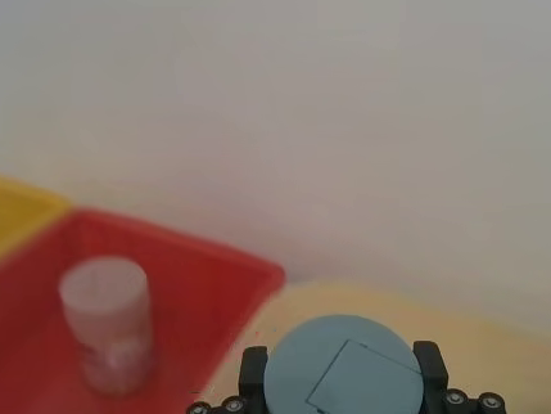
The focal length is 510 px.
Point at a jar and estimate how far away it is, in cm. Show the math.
Pixel: (344, 390)
Endpoints: (265, 395), (423, 387)
Size in the image = sqrt((423 - 265)^2 + (395 - 387)^2) = 158 px
Real size: about 4.7 cm
Depth = focal length * real size / size in the image = 510 * 4.7 / 158 = 15.2 cm
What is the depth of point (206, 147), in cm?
44.2
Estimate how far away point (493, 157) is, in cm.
36.8
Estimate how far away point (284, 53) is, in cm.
37.4
